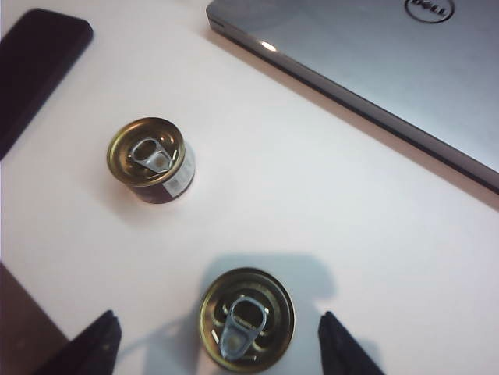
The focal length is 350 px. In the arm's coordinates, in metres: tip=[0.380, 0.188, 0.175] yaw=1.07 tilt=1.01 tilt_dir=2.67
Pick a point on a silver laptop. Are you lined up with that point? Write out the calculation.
Silver laptop: pixel (413, 64)
Where the gripper would land if it went straight down: (248, 343)
Offset right in the image ≈ 0.124 m
Offset up in the image ≈ 0.202 m
Image right, in the arm's axes = (cos(yaw), sin(yaw)) = (cos(1.07), sin(1.07)) = (0.480, 0.877)
Image up, in the arm's axes = (-sin(yaw), cos(yaw)) = (-0.877, 0.480)
Move = offset right × image right + offset up × image up = 0.124 × (0.480, 0.877) + 0.202 × (-0.877, 0.480) = (-0.118, 0.206) m
New position = tip + move = (0.380, 0.188) + (-0.118, 0.206) = (0.262, 0.394) m
Length of the move = √((-0.118)² + 0.206²) = 0.237 m
Lined up (within 0.02 m)? 0.237 ≥ 0.02, so no
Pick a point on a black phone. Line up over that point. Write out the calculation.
Black phone: pixel (40, 48)
Where the gripper would land if it went straight down: (248, 343)
Offset right in the image ≈ -0.206 m
Offset up in the image ≈ 0.253 m
Image right, in the arm's axes = (cos(yaw), sin(yaw)) = (cos(1.07), sin(1.07)) = (0.480, 0.877)
Image up, in the arm's axes = (-sin(yaw), cos(yaw)) = (-0.877, 0.480)
Move = offset right × image right + offset up × image up = -0.206 × (0.480, 0.877) + 0.253 × (-0.877, 0.480) = (-0.321, -0.059) m
New position = tip + move = (0.380, 0.188) + (-0.321, -0.059) = (0.059, 0.129) m
Length of the move = √((-0.321)² + (-0.059)²) = 0.326 m
Lined up before the move (within 0.02 m)? 0.326 ≥ 0.02, so no
